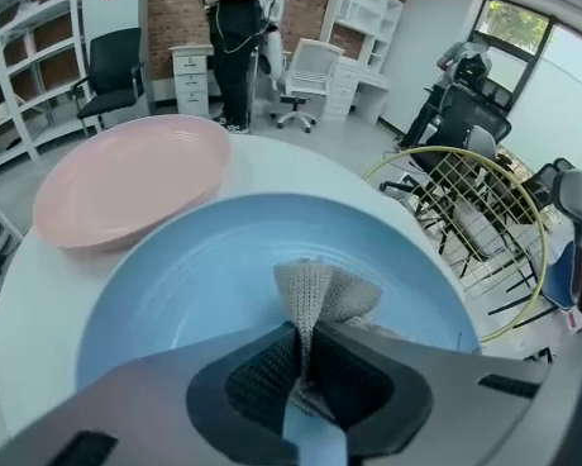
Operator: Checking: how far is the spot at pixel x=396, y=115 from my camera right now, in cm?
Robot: approximately 243.3 cm
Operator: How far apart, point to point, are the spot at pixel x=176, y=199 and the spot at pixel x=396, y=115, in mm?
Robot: approximately 3359 mm
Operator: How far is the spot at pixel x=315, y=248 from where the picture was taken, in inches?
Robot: approximately 6.4 in
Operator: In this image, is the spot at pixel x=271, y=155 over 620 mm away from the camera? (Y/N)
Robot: N
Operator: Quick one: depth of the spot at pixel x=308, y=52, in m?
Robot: approximately 1.257 m
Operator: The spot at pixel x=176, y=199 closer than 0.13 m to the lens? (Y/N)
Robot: N
